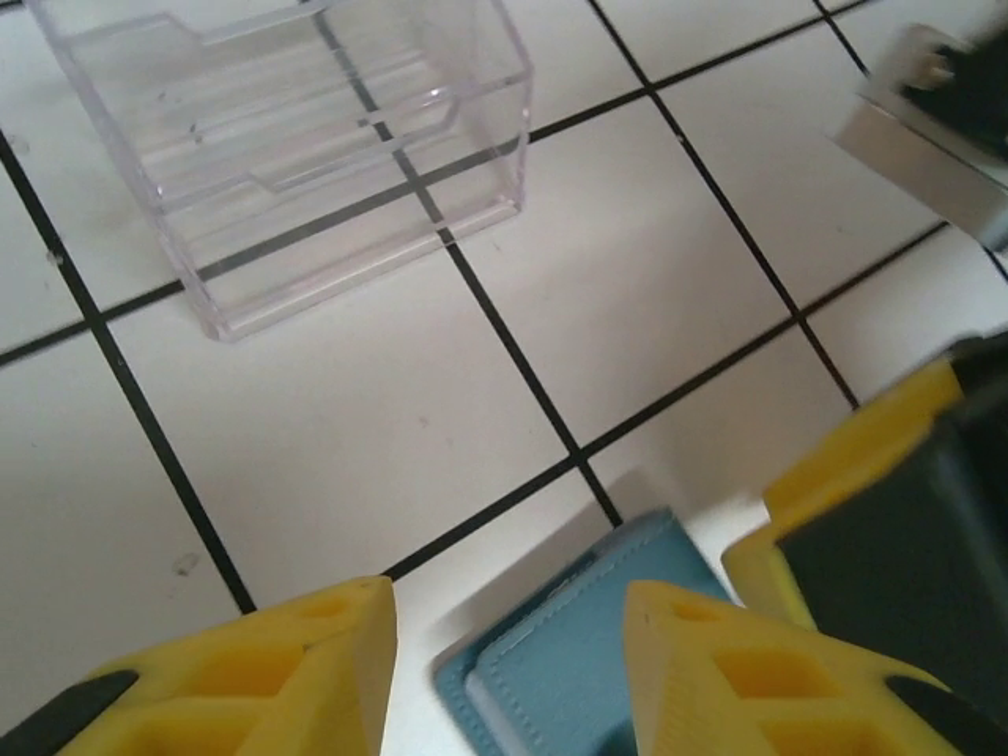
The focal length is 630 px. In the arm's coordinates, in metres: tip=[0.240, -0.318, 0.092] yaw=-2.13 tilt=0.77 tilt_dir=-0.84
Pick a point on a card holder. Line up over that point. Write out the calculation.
Card holder: at (575, 670)
Where the gripper would land: (429, 583)
Error right in the picture: about 0.035 m
Error up in the picture: about -0.020 m
Picture right, in the arm's axes = (cos(yaw), sin(yaw)) = (cos(-2.13), sin(-2.13)) = (-0.531, -0.848)
Picture up, in the arm's axes = (-sin(yaw), cos(yaw)) = (0.848, -0.531)
Move = error right * picture right + error up * picture up = 0.035 * (-0.531, -0.848) + (-0.020) * (0.848, -0.531) = (-0.036, -0.019) m
Goal = tip + move = (0.240, -0.318) + (-0.036, -0.019) = (0.204, -0.337) m
Length of the move = sqrt((-0.036)^2 + (-0.019)^2) = 0.041 m
Lined up before the move (within 0.02 m)? 0.041 >= 0.02, so no
